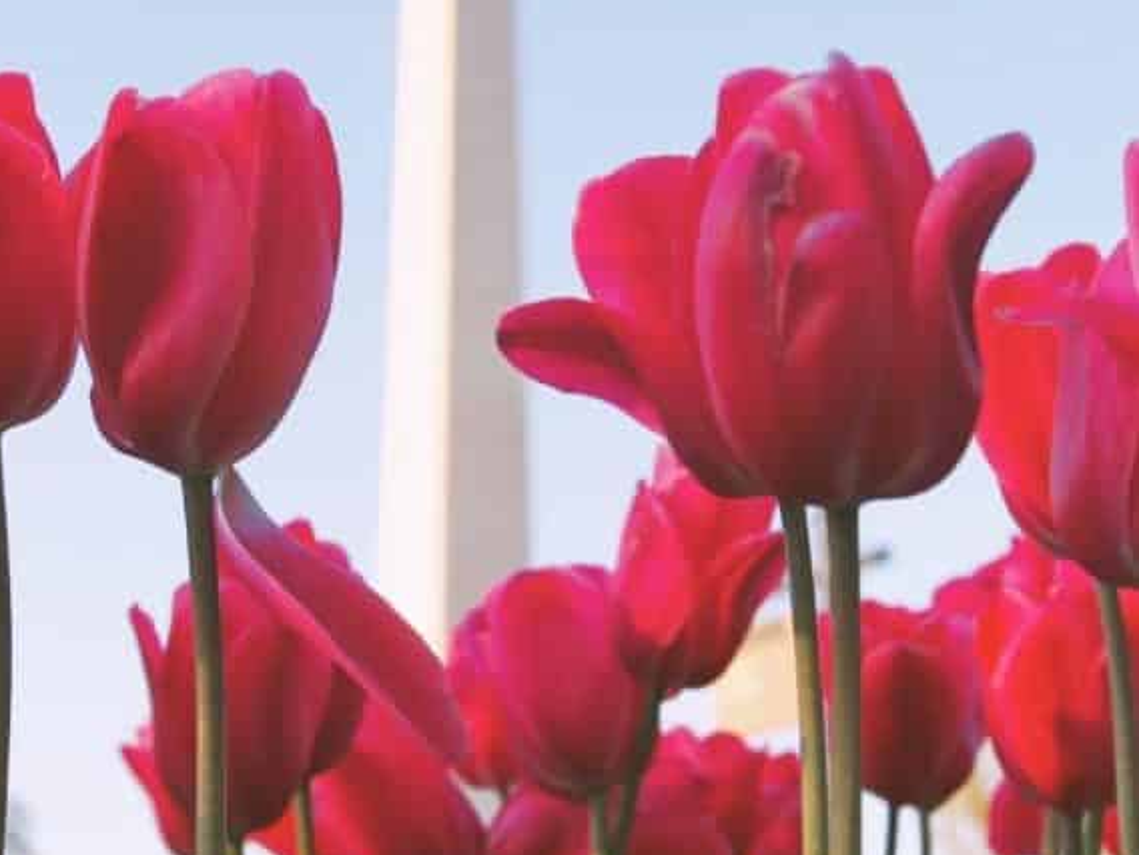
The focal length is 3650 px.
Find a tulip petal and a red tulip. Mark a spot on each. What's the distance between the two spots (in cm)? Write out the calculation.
Tulip petal: at (343, 621), depth ≈ 63.1 cm
Red tulip: at (787, 292), depth ≈ 61.3 cm
Gap across the image ≈ 9.4 cm
Depth gap = 63.1 − 61.3 = 1.8 cm
Total distance = √(gap across the image² + depth gap²) = √(9.4² + 1.8²) = 9.6 cm
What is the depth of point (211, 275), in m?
0.632
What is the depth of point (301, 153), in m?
0.650
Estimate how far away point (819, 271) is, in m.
0.610
